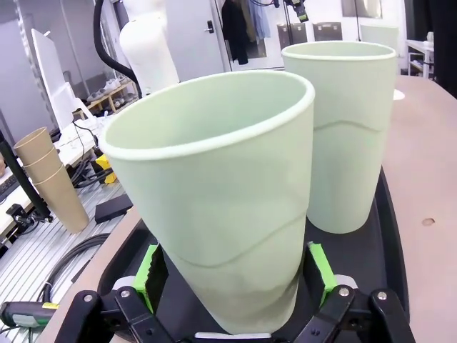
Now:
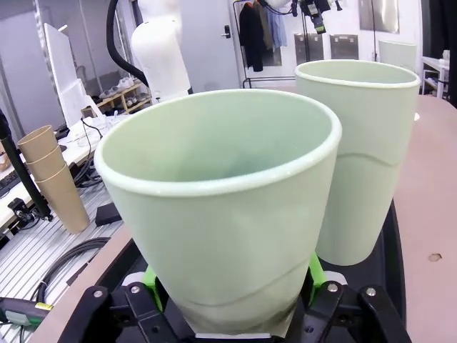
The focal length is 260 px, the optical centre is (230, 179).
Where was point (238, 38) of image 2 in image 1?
[222, 33]
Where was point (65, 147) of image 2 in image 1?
[58, 150]
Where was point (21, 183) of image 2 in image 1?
[18, 187]
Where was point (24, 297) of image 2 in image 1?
[30, 299]
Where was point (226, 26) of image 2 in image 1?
[209, 21]
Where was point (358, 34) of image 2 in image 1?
[341, 21]
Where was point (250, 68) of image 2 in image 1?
[235, 61]
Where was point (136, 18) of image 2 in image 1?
[119, 19]
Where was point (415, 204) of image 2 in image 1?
[404, 174]
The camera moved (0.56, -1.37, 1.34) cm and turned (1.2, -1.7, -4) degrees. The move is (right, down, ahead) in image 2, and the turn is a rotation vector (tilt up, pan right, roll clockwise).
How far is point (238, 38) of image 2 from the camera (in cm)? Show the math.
In image 1: (222, 33)
Lens distortion: too large to triangulate
Estimated depth ≈ 355.9 cm
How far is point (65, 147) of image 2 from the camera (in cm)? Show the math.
In image 1: (58, 150)
Lens distortion: too large to triangulate
Estimated depth ≈ 84.1 cm
